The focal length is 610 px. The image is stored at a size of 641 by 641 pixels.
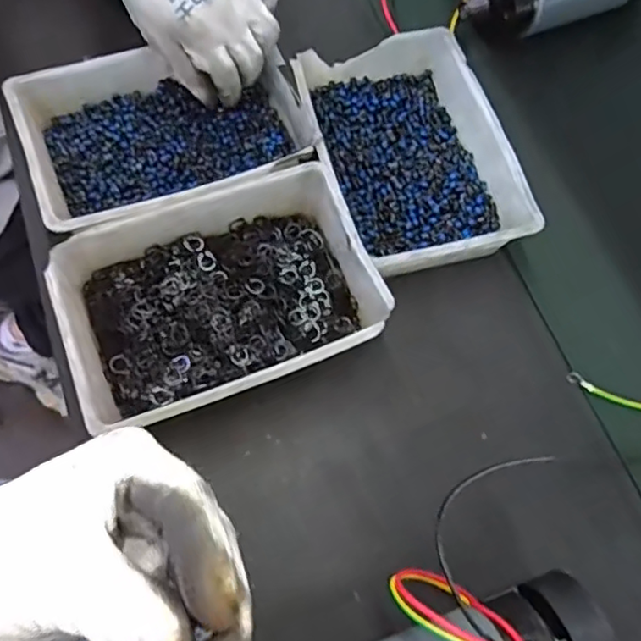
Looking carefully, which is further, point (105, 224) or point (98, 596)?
point (105, 224)

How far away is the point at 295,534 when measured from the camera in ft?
1.286

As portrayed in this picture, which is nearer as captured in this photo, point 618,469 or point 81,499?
point 81,499

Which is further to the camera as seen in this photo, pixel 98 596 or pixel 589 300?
pixel 589 300

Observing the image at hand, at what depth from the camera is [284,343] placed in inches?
16.61

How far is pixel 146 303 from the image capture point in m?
0.418

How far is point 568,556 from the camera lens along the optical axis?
40.6cm

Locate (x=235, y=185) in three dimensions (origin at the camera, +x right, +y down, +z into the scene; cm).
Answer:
(-6.0, -9.5, 43.0)

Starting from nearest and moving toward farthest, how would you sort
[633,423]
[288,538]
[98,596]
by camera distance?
[98,596] → [288,538] → [633,423]

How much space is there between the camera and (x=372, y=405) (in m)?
0.427

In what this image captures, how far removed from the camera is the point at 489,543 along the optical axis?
402 mm

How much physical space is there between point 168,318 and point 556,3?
47.5cm

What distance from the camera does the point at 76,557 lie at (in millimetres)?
216

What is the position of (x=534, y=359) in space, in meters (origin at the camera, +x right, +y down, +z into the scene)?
(0.158, 0.029, 0.452)

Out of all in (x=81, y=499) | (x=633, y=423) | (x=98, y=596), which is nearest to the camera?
(x=98, y=596)

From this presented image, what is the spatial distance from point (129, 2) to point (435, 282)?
296 mm

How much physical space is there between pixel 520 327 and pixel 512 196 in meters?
0.099

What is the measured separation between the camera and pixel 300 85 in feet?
1.573

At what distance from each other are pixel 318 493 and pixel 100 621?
0.219m

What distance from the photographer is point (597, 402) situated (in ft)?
1.451

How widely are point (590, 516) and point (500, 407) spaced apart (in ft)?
0.301

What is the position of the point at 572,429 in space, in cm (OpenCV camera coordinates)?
(17.7, 7.7, 43.0)

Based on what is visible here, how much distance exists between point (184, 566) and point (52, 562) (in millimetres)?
59
